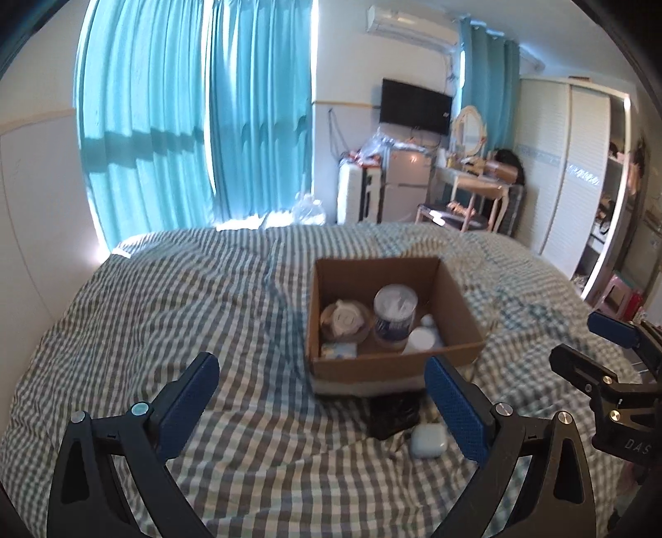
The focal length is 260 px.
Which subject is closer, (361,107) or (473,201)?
(473,201)

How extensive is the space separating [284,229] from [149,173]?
945mm

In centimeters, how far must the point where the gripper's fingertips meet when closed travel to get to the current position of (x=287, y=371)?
23.5

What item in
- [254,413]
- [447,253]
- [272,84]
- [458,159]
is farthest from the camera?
[458,159]

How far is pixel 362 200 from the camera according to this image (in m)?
1.92

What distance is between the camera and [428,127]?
190.4 cm

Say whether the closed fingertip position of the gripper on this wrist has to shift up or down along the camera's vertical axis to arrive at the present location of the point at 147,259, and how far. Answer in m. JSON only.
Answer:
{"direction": "up", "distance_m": 0.087}

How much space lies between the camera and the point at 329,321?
1.308 ft

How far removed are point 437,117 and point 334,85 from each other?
99.7 centimetres

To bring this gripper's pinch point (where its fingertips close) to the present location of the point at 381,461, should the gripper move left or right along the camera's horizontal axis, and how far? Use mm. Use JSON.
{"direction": "right", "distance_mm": 69}

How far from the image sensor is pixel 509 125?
1833mm

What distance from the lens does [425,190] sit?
194.7 centimetres

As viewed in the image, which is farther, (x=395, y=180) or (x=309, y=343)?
(x=395, y=180)

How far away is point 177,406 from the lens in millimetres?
67

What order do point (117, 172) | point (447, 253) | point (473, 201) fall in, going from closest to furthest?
point (447, 253), point (117, 172), point (473, 201)

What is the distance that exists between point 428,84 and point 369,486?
8.899 ft

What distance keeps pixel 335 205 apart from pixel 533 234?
218.2 cm

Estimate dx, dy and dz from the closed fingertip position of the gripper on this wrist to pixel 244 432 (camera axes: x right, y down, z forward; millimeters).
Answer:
(-77, 114, 86)

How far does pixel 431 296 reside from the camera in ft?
1.42

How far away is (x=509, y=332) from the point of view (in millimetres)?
363

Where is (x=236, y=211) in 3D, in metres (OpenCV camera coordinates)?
(-0.837, -0.709, 2.349)

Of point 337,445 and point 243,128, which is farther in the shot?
point 243,128

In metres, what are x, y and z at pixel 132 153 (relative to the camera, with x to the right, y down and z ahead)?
(-0.881, -0.608, 0.827)

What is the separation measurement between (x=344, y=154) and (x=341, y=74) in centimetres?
77.1

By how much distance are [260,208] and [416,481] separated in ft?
8.08

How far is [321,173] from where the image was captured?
2.17m

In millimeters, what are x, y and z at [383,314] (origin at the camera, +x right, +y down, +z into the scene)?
(85, 43, 340)
